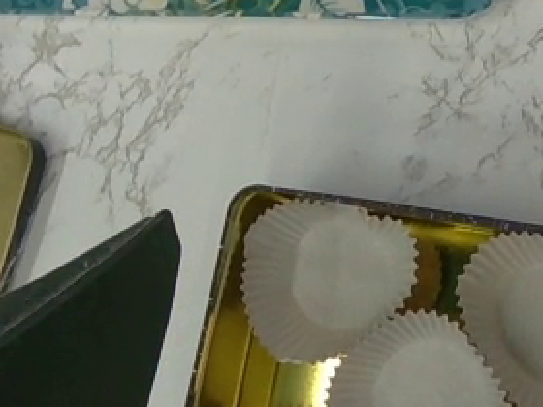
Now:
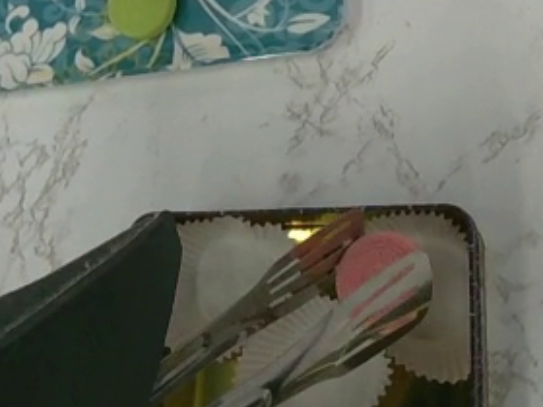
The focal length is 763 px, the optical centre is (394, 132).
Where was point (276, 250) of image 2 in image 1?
[389, 245]
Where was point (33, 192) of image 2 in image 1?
[131, 130]
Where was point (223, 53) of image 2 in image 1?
[358, 6]
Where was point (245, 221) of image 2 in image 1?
[354, 208]
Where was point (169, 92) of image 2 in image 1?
[291, 41]
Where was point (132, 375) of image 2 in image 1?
on the gripper
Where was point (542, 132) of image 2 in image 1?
out of view
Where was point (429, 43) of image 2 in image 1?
out of view
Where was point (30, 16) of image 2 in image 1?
out of view
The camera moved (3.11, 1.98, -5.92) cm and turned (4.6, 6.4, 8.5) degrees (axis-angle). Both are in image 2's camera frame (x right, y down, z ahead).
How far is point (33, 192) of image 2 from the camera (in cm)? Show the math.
Match in image 1: (131, 130)
Lens distortion: small
Without the rotation = (131, 130) rotated by (-4.6, -6.4, -8.5) degrees = (37, 240)
Disparity in y = 240 - 192 = 48 px
Pixels from centre = 240 - 132 = 108 px
Depth = (focal length × move down - pixels from centre × move ahead) / disparity = (763 × 1.98 - 108 × (-5.92)) / 48 = (1510.74 - (-639.36)) / 48 = 2150.1 / 48 = 44.8 cm
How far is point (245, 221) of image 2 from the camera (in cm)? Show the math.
Match in image 1: (354, 208)
Lens distortion: small
Without the rotation = (354, 208) rotated by (-4.6, -6.4, -8.5) degrees = (284, 283)
Disparity in y = 283 - 221 = 62 px
Pixels from centre = 283 - 132 = 151 px
Depth = (focal length × move down - pixels from centre × move ahead) / disparity = (763 × 1.98 - 151 × (-5.92)) / 62 = (1510.74 - (-893.92)) / 62 = 2404.66 / 62 = 38.8 cm
